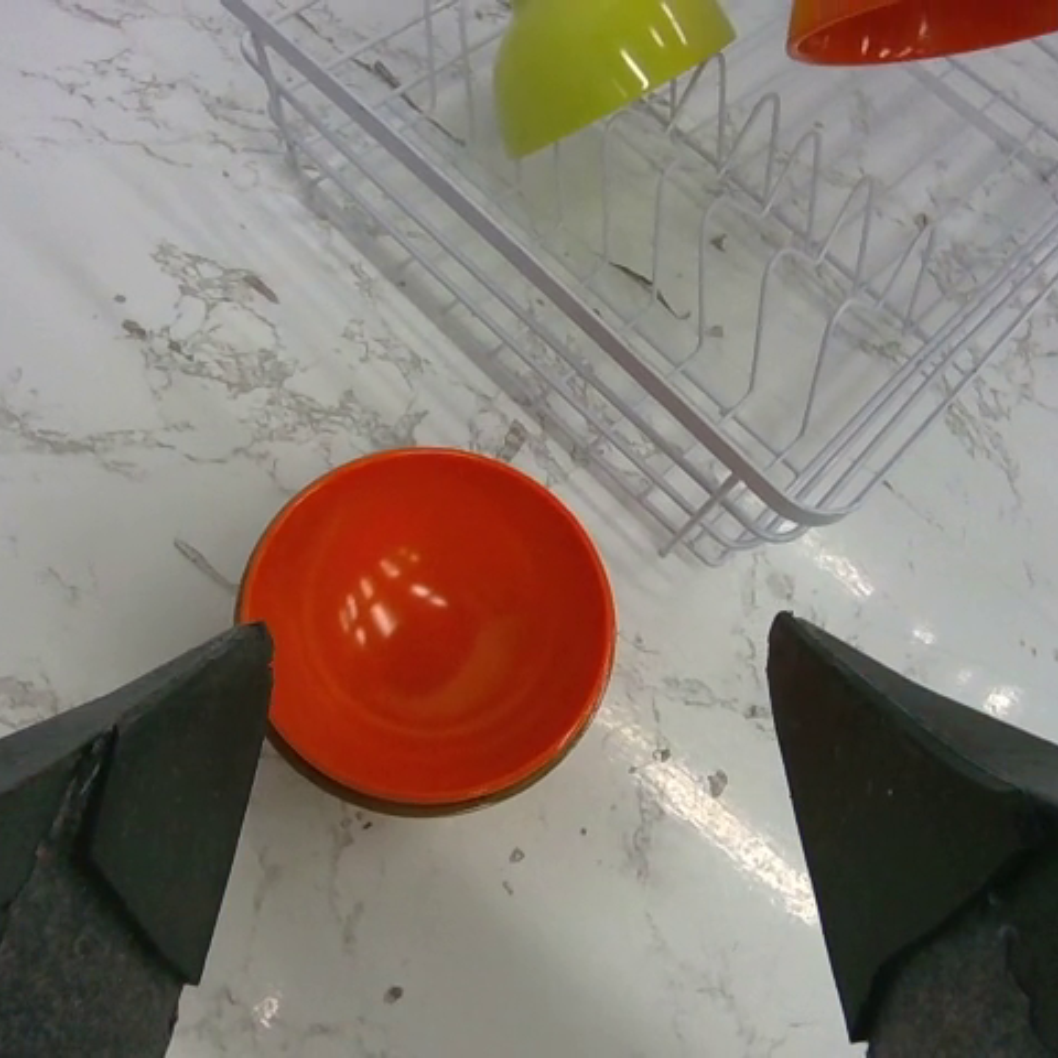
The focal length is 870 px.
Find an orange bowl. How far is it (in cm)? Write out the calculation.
Location: (428, 589)
Endpoints: (379, 454), (484, 800)
Size in pixels = sqrt((484 - 379)^2 + (800 - 454)^2) = 362 px
Real size ≈ 11.4 cm
Distance = focal length * real size / size in pixels = 870 * 11.4 / 362 = 27.4 cm
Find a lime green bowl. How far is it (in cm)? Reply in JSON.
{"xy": [574, 60], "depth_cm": 34.4}
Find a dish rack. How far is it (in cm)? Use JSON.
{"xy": [737, 292], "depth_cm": 44.0}
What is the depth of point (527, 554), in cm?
28.4
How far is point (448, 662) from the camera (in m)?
0.28
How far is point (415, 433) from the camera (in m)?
0.38
